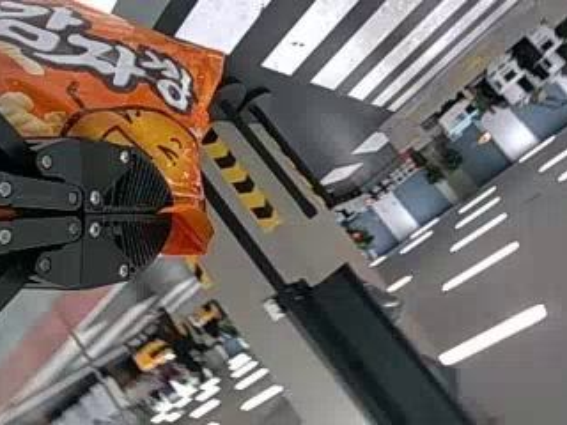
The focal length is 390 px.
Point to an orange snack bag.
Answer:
[108,57]

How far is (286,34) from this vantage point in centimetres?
214.4

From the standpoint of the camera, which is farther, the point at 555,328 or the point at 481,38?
the point at 481,38

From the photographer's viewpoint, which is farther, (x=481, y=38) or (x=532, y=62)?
(x=532, y=62)

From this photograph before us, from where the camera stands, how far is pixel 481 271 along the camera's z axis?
5.503 m

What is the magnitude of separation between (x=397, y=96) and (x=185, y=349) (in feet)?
24.319

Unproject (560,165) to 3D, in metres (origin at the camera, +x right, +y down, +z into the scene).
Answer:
(5.822, -0.988, 7.901)

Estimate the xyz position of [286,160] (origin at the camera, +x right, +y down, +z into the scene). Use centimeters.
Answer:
(1.9, -39.0, 287.6)

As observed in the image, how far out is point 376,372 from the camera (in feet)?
4.436

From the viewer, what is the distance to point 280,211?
90.96 inches

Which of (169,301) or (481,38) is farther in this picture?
(169,301)

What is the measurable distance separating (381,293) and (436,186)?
38.460 feet

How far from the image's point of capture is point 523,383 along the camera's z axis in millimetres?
2694

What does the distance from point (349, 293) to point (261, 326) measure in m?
1.064

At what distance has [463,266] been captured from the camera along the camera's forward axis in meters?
6.389

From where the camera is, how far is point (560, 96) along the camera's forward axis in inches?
421.09

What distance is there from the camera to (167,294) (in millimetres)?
6409

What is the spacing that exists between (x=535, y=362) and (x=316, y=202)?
203.3 cm
